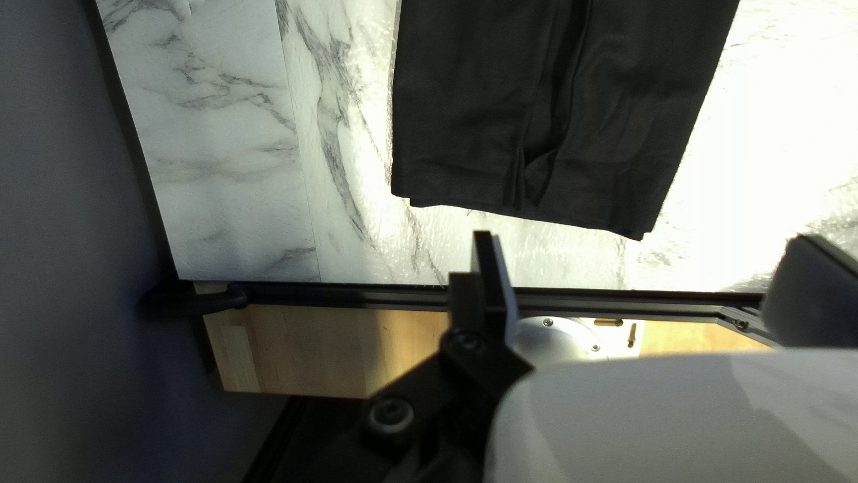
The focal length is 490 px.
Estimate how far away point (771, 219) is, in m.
0.417
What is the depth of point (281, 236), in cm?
48.6
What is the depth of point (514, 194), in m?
0.423
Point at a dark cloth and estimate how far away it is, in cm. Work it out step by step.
Pixel: (549, 87)
Edges: (392, 118), (695, 119)
Apparent size = sqrt((695 - 392)**2 + (119 - 118)**2) = 303 px
Physical size ~ 23.7 cm
Distance from the camera = focal length * physical size / apparent size = 490 * 23.7 / 303 = 38.3 cm
